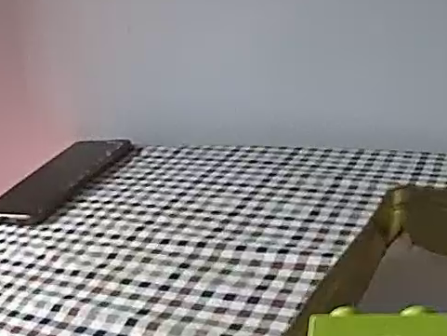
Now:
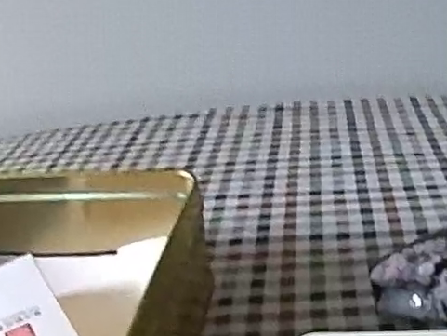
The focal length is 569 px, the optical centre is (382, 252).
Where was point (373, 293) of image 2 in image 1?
out of view
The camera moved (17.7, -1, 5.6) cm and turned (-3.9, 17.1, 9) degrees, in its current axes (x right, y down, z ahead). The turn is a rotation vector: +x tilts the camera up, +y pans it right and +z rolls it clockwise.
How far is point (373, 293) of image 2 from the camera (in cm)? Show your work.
Same point in image 1: out of view, so can't triangulate
Depth ≈ 24.4 cm
